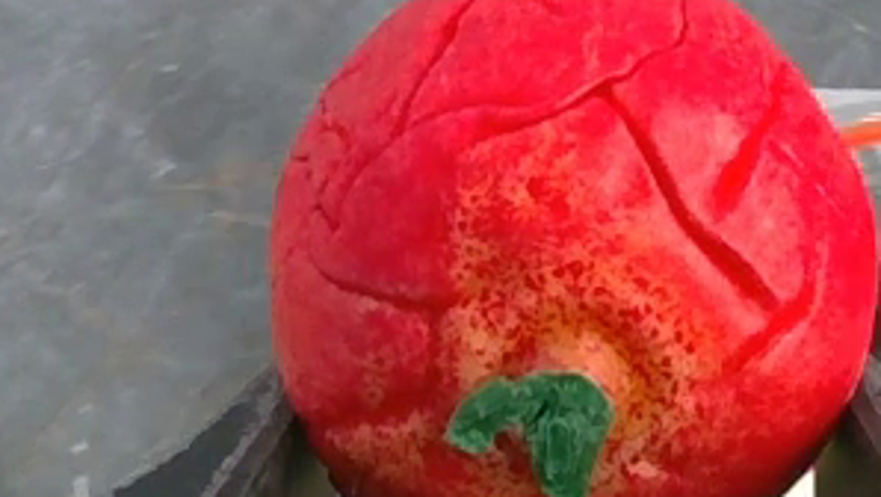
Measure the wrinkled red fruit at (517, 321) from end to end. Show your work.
True span ≈ 5.7 cm
Opposite edges: (344, 495), (783, 56)
Span in the image = √((783 − 344)² + (495 − 56)²) = 621 px
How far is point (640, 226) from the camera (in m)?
0.107
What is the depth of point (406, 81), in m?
0.114
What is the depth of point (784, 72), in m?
0.120
